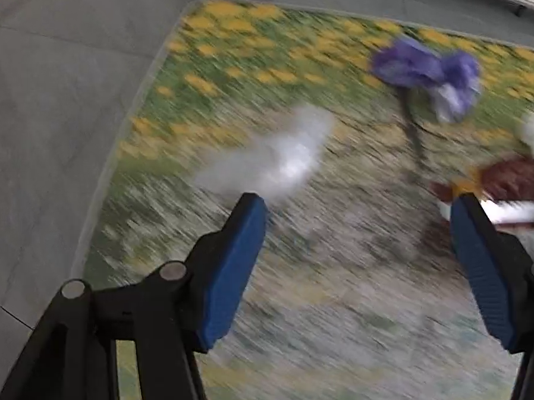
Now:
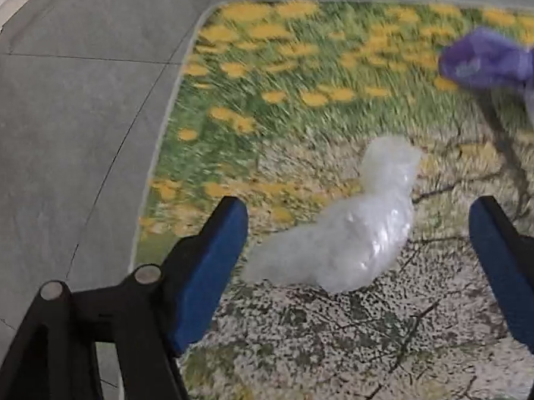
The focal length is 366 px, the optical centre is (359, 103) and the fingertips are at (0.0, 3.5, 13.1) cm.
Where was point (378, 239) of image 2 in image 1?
[286, 166]
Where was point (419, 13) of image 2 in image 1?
[364, 26]
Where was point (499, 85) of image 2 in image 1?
[415, 84]
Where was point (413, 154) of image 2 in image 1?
[328, 118]
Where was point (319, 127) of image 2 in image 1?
[264, 97]
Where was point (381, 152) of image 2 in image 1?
[304, 112]
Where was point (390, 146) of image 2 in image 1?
[312, 109]
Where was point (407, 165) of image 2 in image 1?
[322, 124]
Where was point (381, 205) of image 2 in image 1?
[293, 143]
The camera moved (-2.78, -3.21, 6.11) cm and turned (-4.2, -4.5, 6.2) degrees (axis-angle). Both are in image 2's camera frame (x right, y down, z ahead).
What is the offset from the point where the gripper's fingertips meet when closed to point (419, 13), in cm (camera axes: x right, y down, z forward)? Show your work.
Match in image 1: (364, 26)
Lens distortion: small
Without the rotation = (364, 26) rotated by (4.2, 4.5, -6.2) degrees = (383, -4)
Parallax in x = 383 − 419 = -36 px
Pixels from centre = 383 − 359 = 24 px
Depth = (focal length × move right − pixels from centre × move ahead) / parallax = (366 × (-2.78) − 24 × 6.11) / (-36) = (-1017.48 − 146.64) / (-36) = -1164.12 / (-36) = 32.3 cm
Right of the camera ≈ 5.5 cm
Down from the camera ≈ -8.1 cm
From the fingertips = (right, down, depth) − fingertips = (5.5, -8.1, 32.3) − (0.0, 3.5, 13.1) = (5.5, -11.6, 19.2) cm
Is that point where the fingertips would close? no
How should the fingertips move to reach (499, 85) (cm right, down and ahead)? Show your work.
Match in image 1: (415, 84)
Lens distortion: too large to triangulate
Depth by eye ≈ 22.8 cm
Right of the camera ≈ 9.2 cm
Down from the camera ≈ -1.2 cm
From the fingertips = (right, down, depth) − fingertips = (9.2, -1.2, 22.8) − (0.0, 3.5, 13.1) = (9.2, -4.7, 9.7) cm
Is that point where the fingertips would close? no
